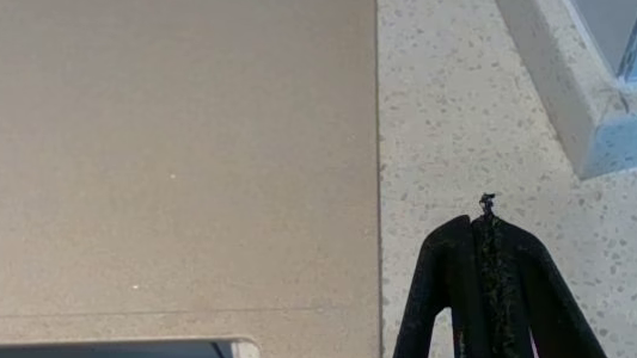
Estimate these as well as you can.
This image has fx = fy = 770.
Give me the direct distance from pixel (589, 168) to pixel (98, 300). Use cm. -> Approx. 22.5cm.
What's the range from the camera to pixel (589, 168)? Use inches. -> Approx. 13.5in.
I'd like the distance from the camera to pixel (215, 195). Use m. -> Approx. 0.363m.
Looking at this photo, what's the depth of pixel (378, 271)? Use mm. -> Approx. 332mm.
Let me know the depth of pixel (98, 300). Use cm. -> Approx. 34.0cm.
